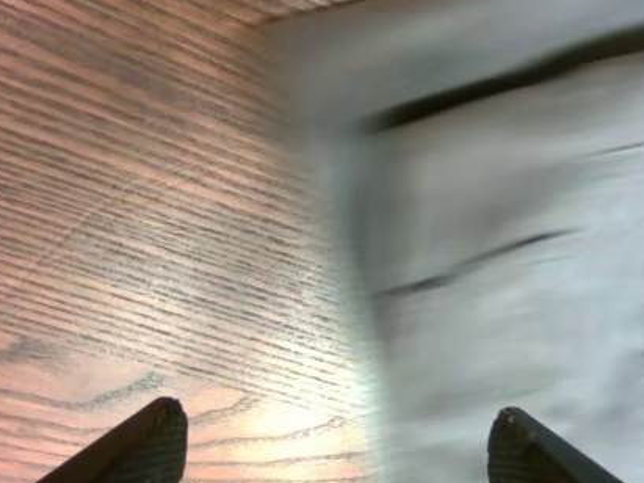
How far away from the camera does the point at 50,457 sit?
0.578 feet

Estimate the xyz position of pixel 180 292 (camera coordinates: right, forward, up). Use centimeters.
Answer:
(-4.1, 15.1, -1.5)

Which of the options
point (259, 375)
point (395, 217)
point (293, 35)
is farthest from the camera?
point (259, 375)

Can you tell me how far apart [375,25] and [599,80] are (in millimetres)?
60

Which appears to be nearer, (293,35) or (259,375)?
(293,35)

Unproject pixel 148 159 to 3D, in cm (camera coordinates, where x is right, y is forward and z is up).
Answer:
(-4.5, 13.4, 2.1)

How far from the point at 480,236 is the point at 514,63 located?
4.7cm

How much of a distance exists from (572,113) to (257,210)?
3.46 inches

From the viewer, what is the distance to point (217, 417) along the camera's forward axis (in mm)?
171

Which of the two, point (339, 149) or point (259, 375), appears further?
point (259, 375)

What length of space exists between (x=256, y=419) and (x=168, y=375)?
0.033m

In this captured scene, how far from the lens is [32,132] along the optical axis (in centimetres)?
13.0

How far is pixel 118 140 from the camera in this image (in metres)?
0.131

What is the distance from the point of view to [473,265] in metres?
0.150

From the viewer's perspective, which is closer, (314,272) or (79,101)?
(79,101)

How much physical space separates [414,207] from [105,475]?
0.330ft

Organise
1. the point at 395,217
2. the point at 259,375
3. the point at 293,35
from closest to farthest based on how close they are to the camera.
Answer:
the point at 293,35, the point at 395,217, the point at 259,375

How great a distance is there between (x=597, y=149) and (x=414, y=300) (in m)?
0.066

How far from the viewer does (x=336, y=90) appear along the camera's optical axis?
0.128 m

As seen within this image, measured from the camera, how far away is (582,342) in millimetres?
163

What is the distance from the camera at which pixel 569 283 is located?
0.153m

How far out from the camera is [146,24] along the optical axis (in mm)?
120

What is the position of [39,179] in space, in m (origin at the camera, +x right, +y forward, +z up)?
(-0.073, 0.135, 0.016)
